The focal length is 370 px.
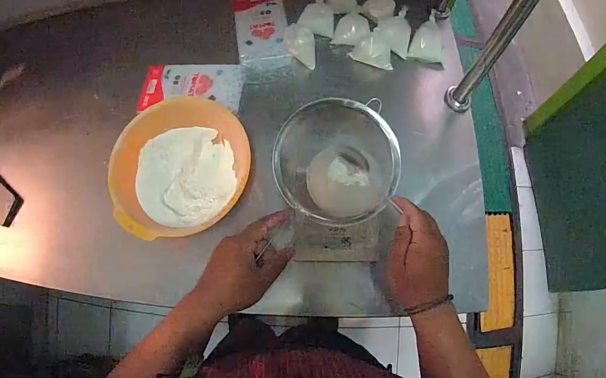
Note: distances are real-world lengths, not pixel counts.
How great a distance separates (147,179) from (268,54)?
33.1 cm

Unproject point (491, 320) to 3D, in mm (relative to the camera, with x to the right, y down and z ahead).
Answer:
(757, 523, 1268)

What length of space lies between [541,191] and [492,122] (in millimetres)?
391

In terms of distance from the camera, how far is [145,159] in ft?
1.892

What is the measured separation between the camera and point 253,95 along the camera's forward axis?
2.214 feet

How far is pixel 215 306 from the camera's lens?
0.390 meters

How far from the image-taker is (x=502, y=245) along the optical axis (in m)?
1.344

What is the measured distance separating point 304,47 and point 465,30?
56.44 inches

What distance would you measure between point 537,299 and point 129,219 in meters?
1.528

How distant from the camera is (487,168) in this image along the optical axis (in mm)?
1449

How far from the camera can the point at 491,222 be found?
1378mm

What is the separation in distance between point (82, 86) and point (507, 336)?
167.9cm

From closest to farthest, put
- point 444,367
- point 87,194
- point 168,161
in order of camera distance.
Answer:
point 444,367
point 168,161
point 87,194

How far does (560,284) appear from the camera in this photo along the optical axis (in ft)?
4.091

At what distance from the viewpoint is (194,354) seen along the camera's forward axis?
34.7 cm

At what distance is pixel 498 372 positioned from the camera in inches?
48.07

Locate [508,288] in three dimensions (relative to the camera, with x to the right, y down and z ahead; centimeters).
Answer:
(84.4, 40.2, 130.1)

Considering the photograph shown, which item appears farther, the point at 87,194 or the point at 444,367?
the point at 87,194

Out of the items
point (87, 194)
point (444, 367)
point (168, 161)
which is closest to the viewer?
point (444, 367)

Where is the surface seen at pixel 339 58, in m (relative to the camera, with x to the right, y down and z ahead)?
(0.074, -0.257, 0.695)

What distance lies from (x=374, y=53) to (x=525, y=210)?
116.1 cm

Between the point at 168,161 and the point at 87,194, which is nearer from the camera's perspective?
the point at 168,161
